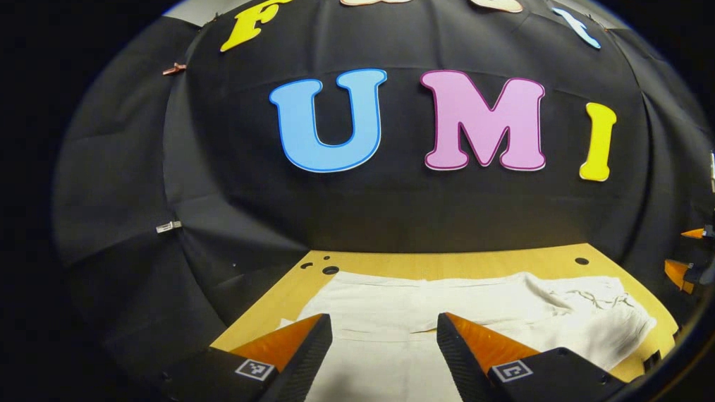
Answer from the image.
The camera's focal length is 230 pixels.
The distance from the camera to the spot at pixel (197, 187) comes out to 0.720 m.
From where the picture was taken, the wooden table seen at (458, 264) is about 0.613 m away.
The spot at pixel (335, 323) lies at roughly 0.431 m from the camera.
Between the spot at pixel (386, 72) and the spot at pixel (231, 245), the greater distance from the camera belongs to the spot at pixel (231, 245).
